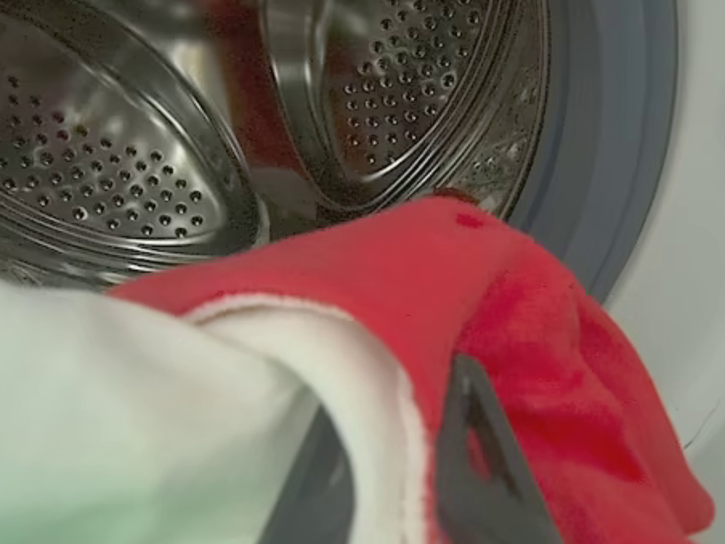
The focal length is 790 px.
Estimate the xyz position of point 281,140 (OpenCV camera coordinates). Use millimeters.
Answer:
(-62, -100, 607)

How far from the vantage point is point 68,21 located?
0.548 m

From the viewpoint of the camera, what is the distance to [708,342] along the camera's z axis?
321 mm

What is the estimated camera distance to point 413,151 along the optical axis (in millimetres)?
640

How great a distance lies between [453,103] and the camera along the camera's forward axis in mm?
621

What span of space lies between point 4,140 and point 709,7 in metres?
0.511

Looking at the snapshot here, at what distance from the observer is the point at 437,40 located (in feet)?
1.952

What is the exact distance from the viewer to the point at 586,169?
272 millimetres

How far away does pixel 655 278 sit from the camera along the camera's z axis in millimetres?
301

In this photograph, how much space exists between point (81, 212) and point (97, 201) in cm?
1.6

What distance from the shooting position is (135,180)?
0.618 m

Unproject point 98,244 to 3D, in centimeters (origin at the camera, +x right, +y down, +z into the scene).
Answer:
(-20.6, -2.1, 63.7)

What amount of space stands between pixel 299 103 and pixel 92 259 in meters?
0.205

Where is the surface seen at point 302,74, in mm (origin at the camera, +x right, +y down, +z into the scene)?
(-43, -142, 570)

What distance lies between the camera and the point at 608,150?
26.3cm
